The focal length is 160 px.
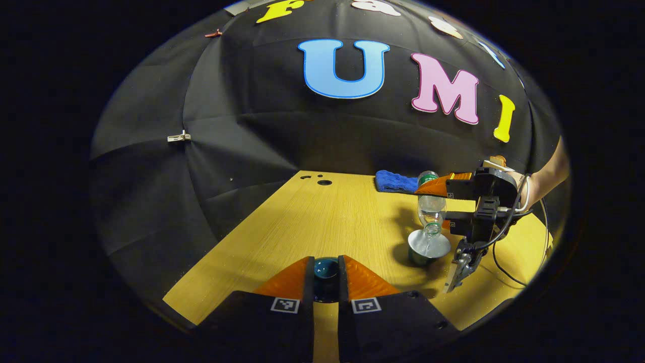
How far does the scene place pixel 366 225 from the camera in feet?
1.11

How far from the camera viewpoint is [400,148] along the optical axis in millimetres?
561

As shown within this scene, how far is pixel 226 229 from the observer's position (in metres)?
0.61

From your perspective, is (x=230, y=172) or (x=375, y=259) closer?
(x=375, y=259)

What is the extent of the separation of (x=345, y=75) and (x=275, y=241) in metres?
0.60

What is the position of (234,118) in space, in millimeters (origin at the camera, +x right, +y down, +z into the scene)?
(-373, -311, 545)

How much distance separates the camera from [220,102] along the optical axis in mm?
478

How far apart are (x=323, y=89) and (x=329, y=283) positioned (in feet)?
1.95

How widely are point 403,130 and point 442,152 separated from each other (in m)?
0.21

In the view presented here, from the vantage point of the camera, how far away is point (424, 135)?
507 mm

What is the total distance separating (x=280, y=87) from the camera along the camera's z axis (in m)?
0.49

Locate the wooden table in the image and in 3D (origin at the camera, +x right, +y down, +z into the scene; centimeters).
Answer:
(312, 217), at (-2.4, 9.0, 37.3)

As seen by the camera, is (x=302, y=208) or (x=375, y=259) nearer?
(x=375, y=259)

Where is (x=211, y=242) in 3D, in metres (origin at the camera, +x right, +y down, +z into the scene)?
(-0.504, 0.304, 0.551)

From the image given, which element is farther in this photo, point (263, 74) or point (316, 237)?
point (263, 74)

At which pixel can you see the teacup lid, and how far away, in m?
[326,270], 0.104 m

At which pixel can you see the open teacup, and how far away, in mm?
(428, 247), 201 mm

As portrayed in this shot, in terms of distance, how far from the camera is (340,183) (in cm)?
58.9

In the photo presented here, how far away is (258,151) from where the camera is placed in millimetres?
633

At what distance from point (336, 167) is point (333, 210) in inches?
12.21
